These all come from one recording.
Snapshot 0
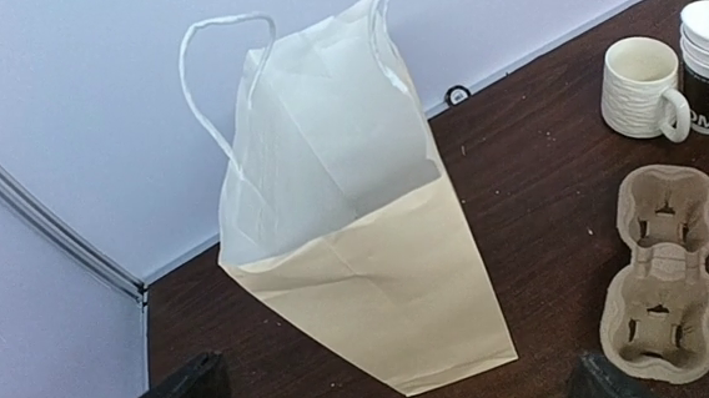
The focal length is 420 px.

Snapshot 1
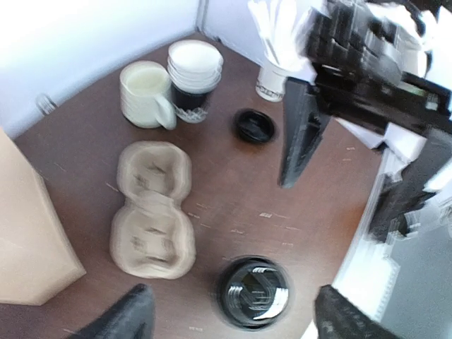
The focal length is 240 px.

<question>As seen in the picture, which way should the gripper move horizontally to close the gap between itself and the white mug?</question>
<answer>left</answer>
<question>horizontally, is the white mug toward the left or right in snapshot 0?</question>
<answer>right</answer>
